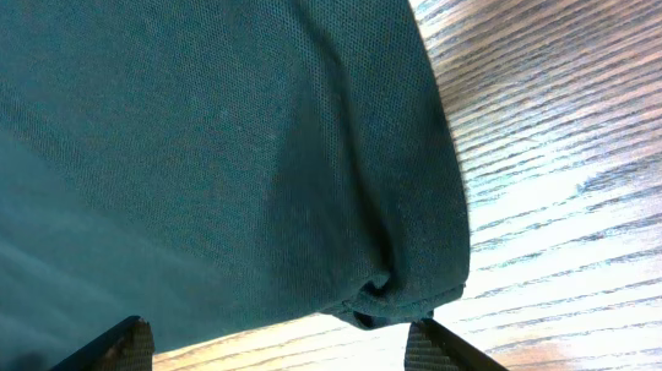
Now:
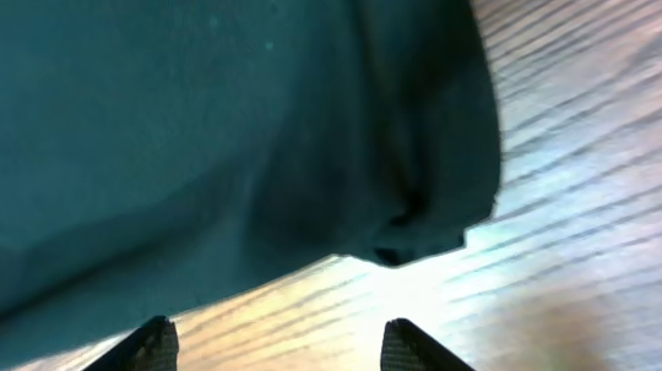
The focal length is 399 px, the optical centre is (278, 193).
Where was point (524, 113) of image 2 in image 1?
[486, 217]
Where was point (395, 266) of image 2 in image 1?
[368, 328]
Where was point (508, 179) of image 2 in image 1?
[470, 268]
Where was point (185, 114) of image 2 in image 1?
[191, 180]
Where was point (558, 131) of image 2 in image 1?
[515, 236]
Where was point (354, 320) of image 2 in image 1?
[330, 364]
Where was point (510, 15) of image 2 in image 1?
[476, 140]
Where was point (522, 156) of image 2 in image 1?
[483, 251]
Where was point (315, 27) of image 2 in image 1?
[307, 129]
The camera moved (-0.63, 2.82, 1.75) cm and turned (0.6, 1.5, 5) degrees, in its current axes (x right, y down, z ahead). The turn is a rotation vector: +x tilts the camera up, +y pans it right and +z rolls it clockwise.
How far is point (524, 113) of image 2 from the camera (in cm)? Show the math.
Match in image 1: (486, 217)
Lens distortion: small
Corrected for the turn = (486, 217) rotated by (-0.6, -1.5, -5) degrees = (474, 203)
Disparity in y = 203 - 113 = 90 px
Pixels from centre = 203 - 193 = 10 px
Depth = (focal length * move down - pixels from centre * move ahead) / disparity = (399 * 2.82 - 10 * 1.75) / 90 = (1125.18 - 17.5) / 90 = 1107.68 / 90 = 12.3 cm
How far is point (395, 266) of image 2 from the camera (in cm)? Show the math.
Match in image 1: (368, 328)
Lens distortion: small
Corrected for the turn = (368, 328) rotated by (-0.6, -1.5, -5) degrees = (369, 324)
Disparity in y = 324 - 266 = 58 px
Pixels from centre = 324 - 193 = 131 px
Depth = (focal length * move down - pixels from centre * move ahead) / disparity = (399 * 2.82 - 131 * 1.75) / 58 = (1125.18 - 229.25) / 58 = 895.93 / 58 = 15.4 cm
